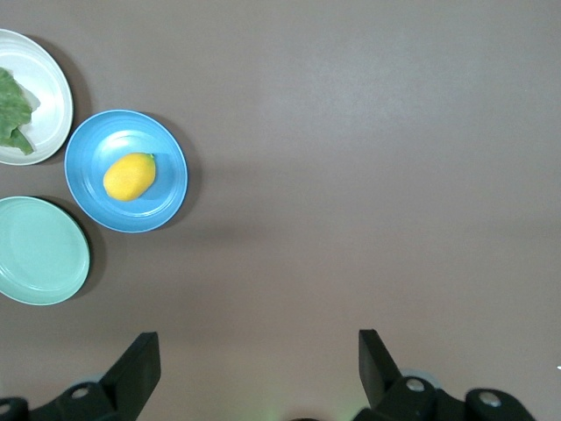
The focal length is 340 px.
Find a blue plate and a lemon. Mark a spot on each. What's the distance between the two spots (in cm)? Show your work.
Blue plate: at (114, 133), depth ≈ 54.8 cm
Lemon: at (129, 177), depth ≈ 50.9 cm
Offset across the image ≈ 8.6 cm
Depth offset = 54.8 − 50.9 = 3.9 cm
Straight-line distance = √(offset across the image² + depth offset²) = √(8.6² + 3.9²) = 9.4 cm
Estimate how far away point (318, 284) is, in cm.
61.1
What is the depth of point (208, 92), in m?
0.538
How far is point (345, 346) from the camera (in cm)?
64.0
